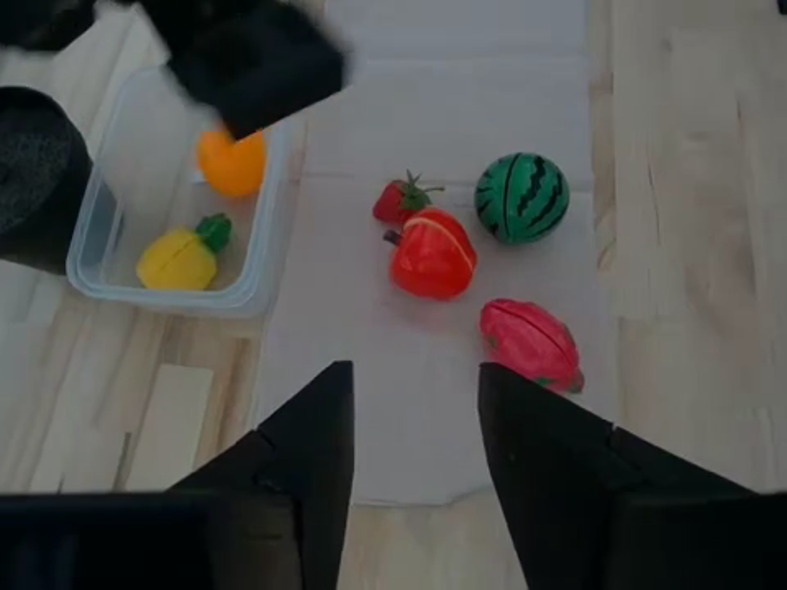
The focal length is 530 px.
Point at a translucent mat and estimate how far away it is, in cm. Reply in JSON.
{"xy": [415, 377], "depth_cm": 36.8}
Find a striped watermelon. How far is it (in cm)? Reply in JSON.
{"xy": [522, 195], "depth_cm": 34.4}
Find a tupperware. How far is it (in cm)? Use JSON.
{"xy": [179, 195], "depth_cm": 43.7}
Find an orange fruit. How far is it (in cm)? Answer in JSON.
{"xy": [232, 161], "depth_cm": 38.6}
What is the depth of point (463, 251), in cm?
35.4
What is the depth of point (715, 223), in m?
0.39
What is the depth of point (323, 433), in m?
0.07
